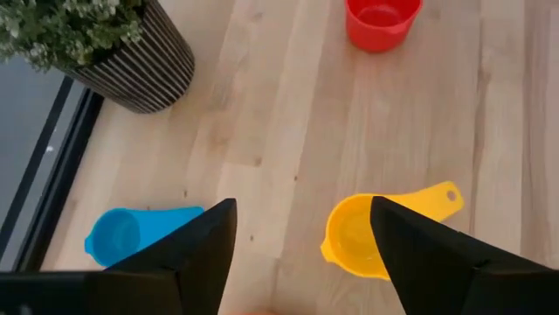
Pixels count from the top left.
Range to the yellow cup seen at (x=358, y=236) in millimeters? Don't use digits. -> Two hundred seventy-seven millimetres.
How far left or right should I steer the arm to line up with the yellow cup seen at (x=358, y=236) in millimeters? Don't use digits. -> Right by sixty-five millimetres.
Compute the up-down displacement of the yellow cup seen at (x=358, y=236) from the gripper's pointing axis in the gripper frame. I need it in millimeters. Don't use digits. -> Down by one hundred ten millimetres.
